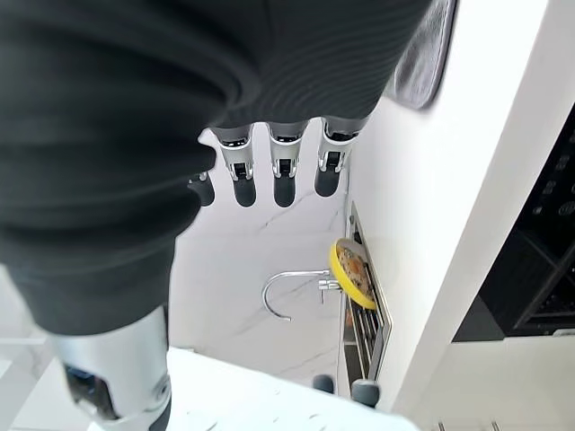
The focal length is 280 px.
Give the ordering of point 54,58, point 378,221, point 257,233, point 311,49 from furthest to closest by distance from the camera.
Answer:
point 257,233, point 378,221, point 311,49, point 54,58

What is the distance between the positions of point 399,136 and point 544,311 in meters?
0.309

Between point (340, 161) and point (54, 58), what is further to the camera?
point (340, 161)

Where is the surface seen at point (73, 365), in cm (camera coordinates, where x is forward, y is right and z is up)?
(6.3, -4.4, -3.0)

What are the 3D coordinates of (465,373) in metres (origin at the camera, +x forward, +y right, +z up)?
(0.513, 0.350, -0.260)

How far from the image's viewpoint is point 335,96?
86mm

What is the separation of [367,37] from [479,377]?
0.653 metres

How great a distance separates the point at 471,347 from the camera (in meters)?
0.451

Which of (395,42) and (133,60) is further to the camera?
(395,42)

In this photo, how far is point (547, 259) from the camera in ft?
1.022

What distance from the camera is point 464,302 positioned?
31.3cm

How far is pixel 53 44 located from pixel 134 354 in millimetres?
63

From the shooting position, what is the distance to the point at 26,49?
0.037 meters

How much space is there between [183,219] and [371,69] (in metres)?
0.065

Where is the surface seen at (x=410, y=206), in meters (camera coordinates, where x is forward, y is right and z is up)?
(0.408, 0.198, 0.034)

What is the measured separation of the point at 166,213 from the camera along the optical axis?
6.1cm

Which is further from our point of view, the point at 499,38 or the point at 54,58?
the point at 499,38

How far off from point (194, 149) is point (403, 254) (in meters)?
0.437

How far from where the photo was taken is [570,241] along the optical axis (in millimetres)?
291

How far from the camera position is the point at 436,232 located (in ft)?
1.070

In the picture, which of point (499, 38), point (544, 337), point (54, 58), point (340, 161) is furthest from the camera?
point (544, 337)

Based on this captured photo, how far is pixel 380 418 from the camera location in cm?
17.1

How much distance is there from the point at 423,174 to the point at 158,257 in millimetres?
378
